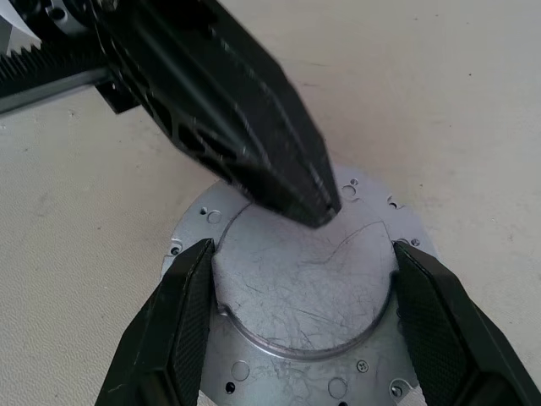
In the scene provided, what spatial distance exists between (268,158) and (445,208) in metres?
0.123

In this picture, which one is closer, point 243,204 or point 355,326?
point 355,326

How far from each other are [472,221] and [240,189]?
12.4cm

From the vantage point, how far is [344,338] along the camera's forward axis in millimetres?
86

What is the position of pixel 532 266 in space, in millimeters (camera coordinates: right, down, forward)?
(114, 27, 139)

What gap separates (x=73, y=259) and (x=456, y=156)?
194 mm

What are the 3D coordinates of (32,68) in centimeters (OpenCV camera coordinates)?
(-6.0, -3.5, 8.5)

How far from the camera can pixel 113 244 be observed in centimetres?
14.8

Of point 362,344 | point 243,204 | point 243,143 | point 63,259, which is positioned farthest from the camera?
point 63,259

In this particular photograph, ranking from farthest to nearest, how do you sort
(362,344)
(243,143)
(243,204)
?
(243,204) → (362,344) → (243,143)

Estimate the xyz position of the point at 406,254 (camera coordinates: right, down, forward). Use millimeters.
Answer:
(39, 14, 92)

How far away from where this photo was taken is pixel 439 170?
16.8 cm

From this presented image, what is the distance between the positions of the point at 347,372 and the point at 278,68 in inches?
2.98

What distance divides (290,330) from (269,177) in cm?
4.3

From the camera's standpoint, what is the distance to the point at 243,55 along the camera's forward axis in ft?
0.233

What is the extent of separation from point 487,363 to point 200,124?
0.072m

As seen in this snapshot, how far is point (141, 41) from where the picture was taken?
0.240 ft

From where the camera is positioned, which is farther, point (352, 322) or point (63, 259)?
point (63, 259)

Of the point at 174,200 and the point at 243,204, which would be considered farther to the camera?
the point at 174,200

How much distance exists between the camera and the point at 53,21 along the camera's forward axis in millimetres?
91

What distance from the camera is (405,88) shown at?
0.205 metres

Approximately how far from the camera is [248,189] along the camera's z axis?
79 mm

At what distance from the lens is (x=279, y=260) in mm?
97
